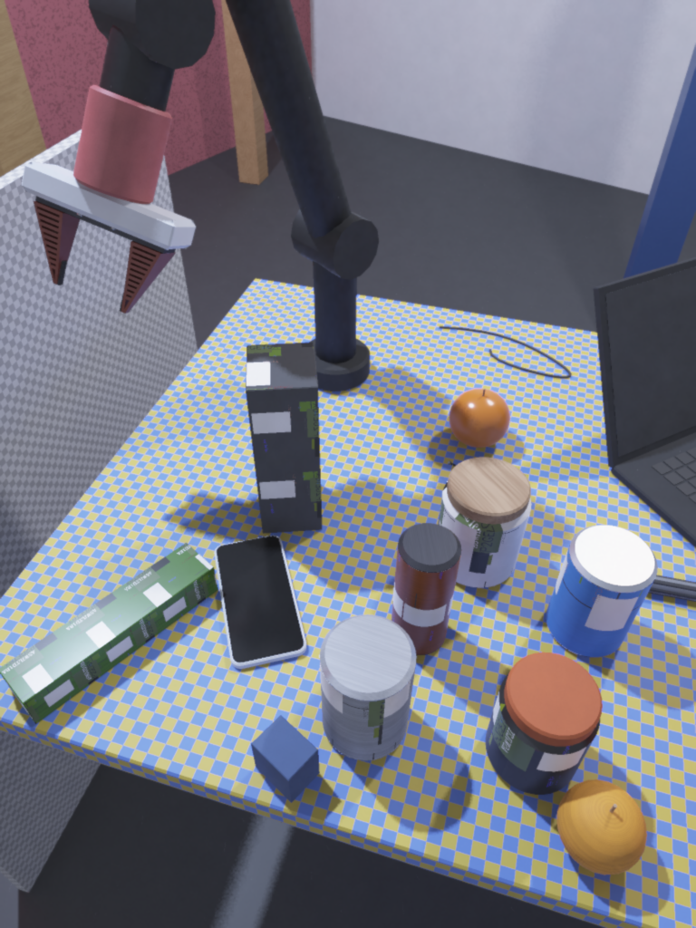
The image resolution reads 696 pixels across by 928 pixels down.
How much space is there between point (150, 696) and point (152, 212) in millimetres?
427

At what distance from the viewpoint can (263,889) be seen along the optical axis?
1.137m

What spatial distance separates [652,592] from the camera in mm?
699

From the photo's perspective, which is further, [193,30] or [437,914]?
[437,914]

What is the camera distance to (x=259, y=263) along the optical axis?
8.771 ft

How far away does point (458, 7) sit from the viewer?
3.190 meters

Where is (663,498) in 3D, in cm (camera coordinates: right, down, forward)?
(35.6, 3.9, 78.5)

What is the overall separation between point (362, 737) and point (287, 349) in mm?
355

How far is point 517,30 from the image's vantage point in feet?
10.163

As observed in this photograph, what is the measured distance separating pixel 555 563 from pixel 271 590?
29.8 cm

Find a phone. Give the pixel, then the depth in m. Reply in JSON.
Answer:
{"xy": [258, 603], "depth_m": 0.684}

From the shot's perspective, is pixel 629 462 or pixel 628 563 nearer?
pixel 628 563

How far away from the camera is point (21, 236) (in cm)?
81.6

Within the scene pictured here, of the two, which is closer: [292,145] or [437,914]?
[292,145]

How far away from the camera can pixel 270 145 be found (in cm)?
358.6

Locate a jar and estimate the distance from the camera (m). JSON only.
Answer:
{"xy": [486, 517], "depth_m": 0.636}

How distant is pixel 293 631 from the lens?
0.661 metres

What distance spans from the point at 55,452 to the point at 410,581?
609 mm

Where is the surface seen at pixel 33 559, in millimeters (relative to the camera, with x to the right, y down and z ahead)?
(-331, 101, 732)
